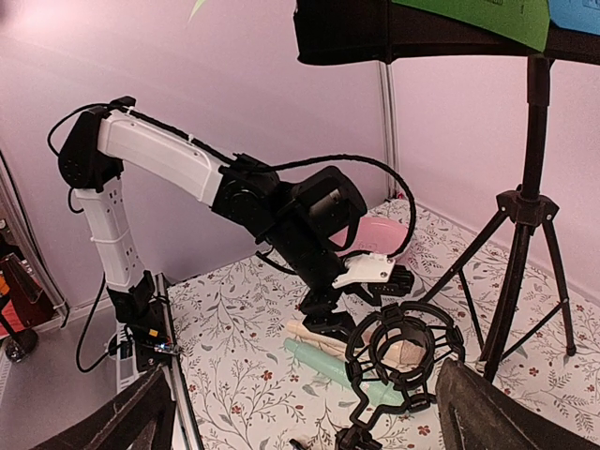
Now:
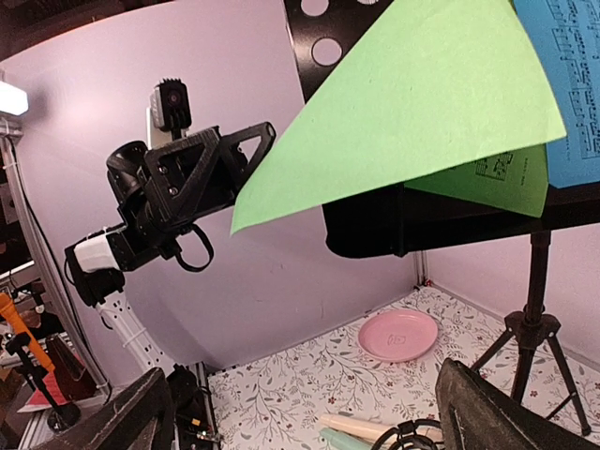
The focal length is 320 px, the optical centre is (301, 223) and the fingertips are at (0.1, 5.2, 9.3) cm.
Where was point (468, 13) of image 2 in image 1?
out of view
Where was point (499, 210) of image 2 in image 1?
[497, 38]
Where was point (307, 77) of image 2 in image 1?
out of view
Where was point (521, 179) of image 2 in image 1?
[520, 7]
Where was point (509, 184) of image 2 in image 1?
[507, 9]
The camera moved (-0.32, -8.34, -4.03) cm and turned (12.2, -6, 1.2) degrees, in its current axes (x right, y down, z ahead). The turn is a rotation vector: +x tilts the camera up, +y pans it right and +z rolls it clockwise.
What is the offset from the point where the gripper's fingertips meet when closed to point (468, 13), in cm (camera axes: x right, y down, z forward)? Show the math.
In image 1: out of view, so can't triangulate
Depth: about 9.8 cm
Right of the camera: about 6.8 cm
Down from the camera: about -8.6 cm
Offset = (right, down, depth) - fingertips = (6.8, -8.6, 9.8) - (0.1, 5.2, 9.3) = (6.7, -13.8, 0.5) cm
Between the fingers? no
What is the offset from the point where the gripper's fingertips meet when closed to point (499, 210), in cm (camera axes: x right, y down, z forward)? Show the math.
In image 1: (497, 38)
Lens distortion: too large to triangulate
Depth: about 21.4 cm
Right of the camera: about 15.2 cm
Down from the camera: about -1.0 cm
Offset = (right, down, depth) - fingertips = (15.2, -1.0, 21.4) - (0.1, 5.2, 9.3) = (15.1, -6.2, 12.1) cm
Between the fingers? no
